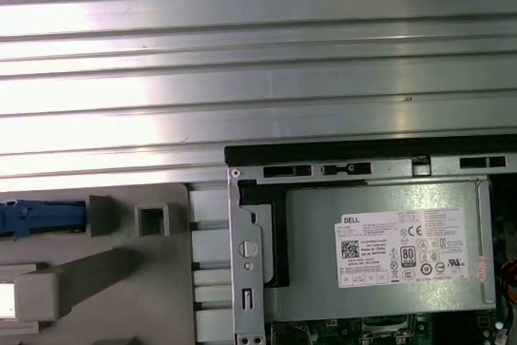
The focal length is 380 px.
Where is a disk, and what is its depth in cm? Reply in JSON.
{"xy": [26, 218], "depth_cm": 24.8}
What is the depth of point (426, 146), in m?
0.210
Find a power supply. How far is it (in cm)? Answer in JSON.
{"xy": [388, 248], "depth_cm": 21.9}
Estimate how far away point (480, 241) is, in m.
0.219
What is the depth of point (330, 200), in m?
0.218
